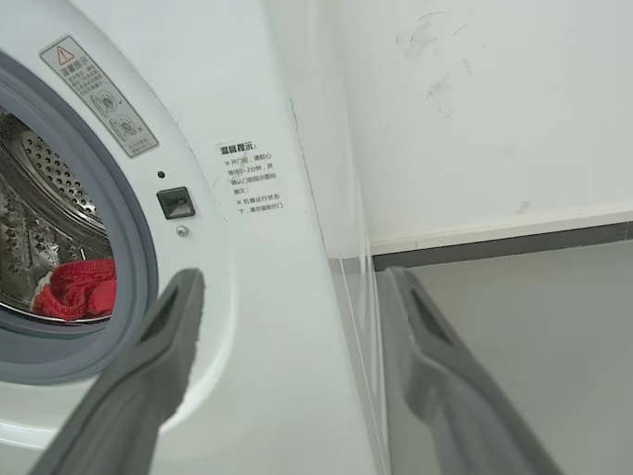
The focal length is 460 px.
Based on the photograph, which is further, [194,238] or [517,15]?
[517,15]

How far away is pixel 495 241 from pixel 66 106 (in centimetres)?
87.3

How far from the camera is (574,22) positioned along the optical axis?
76.4cm

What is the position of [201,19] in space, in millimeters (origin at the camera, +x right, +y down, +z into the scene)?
(-61, -115, 242)

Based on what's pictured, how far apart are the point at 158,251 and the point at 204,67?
0.153 m

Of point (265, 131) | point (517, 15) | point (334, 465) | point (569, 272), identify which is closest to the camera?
point (265, 131)

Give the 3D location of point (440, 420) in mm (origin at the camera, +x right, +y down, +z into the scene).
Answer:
(22, 32, 80)

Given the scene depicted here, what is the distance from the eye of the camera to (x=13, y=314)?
20.33 inches

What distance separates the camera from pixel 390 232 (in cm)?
100.0

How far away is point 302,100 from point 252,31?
0.066 m

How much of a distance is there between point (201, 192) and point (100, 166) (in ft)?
0.238

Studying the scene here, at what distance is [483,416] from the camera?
7.3 centimetres

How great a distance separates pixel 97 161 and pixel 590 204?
3.004ft

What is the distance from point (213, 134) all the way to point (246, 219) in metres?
0.060

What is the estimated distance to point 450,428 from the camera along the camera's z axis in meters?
0.076

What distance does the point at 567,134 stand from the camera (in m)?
0.854

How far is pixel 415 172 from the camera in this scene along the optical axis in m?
0.922

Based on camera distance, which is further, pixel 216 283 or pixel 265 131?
pixel 216 283

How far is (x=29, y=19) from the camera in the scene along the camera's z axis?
264mm

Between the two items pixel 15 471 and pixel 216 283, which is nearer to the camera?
pixel 216 283

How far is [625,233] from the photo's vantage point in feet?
3.067

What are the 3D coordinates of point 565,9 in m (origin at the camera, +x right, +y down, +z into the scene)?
(0.396, -0.364, 0.756)

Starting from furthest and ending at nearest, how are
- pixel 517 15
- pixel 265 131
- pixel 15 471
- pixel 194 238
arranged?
pixel 517 15
pixel 15 471
pixel 194 238
pixel 265 131
